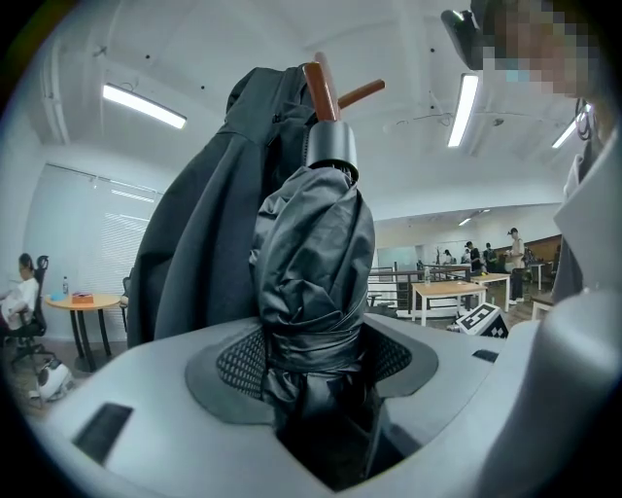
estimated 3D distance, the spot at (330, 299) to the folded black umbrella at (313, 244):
34 millimetres
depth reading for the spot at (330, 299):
83 millimetres
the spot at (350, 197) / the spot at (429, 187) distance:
3667 millimetres
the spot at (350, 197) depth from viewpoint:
91 millimetres
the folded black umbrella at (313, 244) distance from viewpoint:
85 millimetres
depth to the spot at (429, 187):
2513 millimetres
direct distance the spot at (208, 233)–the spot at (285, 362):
108 millimetres
